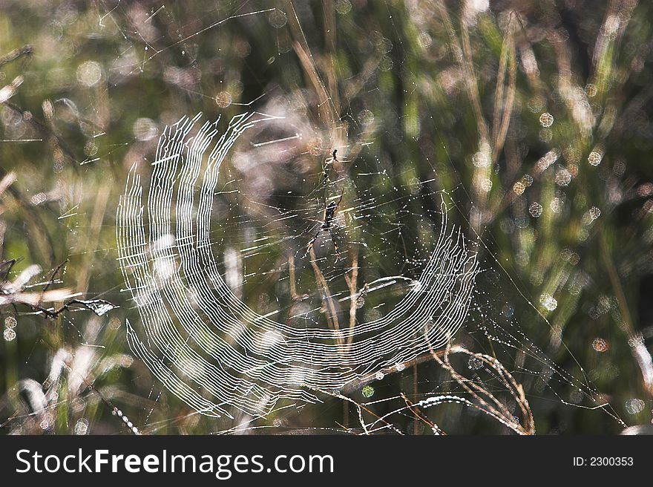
Estimate the distance that separates the curved spider web at pixel (x=224, y=324) and the spider at pixel (x=328, y=223). In mm, please. Roughly is fine. Digits only.
87
Camera distance of the spider at pixel (x=328, y=223)? In mm, please. Roughly is fine. Digits only.
565
depth from camera for the curved spider web at pixel (x=224, y=324)
In mm, please. Roughly is fine. Digits only.
563
